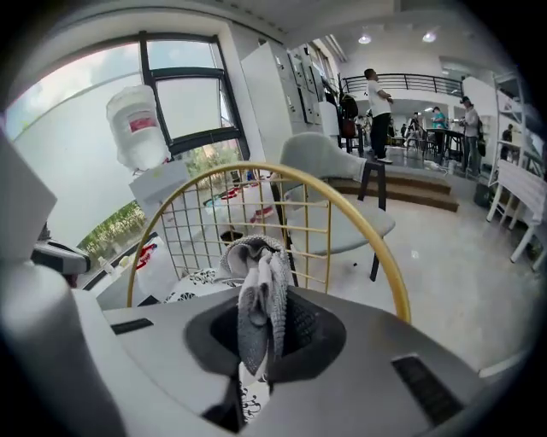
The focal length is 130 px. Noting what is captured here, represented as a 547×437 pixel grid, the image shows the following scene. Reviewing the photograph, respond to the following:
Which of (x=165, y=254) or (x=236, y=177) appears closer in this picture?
(x=165, y=254)

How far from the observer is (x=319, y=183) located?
13.7cm

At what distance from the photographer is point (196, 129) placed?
1091 millimetres

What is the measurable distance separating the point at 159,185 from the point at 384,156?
282.2 cm

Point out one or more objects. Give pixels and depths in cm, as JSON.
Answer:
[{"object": "grey cloth", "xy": [255, 290], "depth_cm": 7.6}]

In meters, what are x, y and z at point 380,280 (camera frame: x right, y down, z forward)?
(0.663, 0.356, 0.598)

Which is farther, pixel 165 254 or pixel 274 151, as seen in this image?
pixel 274 151

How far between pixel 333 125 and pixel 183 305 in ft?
7.657

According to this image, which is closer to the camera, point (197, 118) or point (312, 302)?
point (312, 302)

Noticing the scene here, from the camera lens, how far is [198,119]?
42.26 inches

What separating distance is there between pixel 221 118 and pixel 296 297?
6.214 feet

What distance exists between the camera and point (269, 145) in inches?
50.26

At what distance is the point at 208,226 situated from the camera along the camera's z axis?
75.0 centimetres

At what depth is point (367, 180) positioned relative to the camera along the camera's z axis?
1.764 feet

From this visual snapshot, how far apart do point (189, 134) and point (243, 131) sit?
0.639 metres

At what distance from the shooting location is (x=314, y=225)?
0.508 m

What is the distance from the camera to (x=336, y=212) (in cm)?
53.6

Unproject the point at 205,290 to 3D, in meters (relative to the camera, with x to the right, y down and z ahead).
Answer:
(-0.158, 0.169, 0.275)
